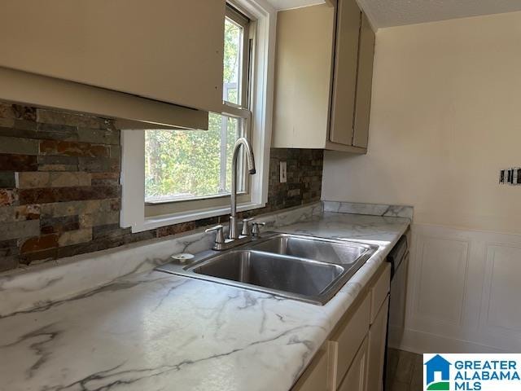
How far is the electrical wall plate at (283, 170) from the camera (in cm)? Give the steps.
Endpoints: (283, 161), (283, 182)
Physical span ≈ 12.7 cm
Span in pixels = 182 - 161 = 21 px
Focal length ≈ 360 px
Depth = focal length × physical span / span in pixels = 360 × 12.7 / 21 = 217.7 cm
